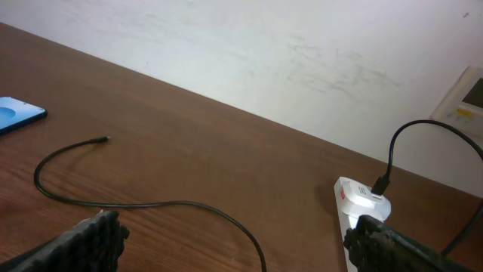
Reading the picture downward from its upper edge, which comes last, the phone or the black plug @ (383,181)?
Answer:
The black plug
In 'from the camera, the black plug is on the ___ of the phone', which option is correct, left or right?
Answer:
Right
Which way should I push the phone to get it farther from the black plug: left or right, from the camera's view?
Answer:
Left
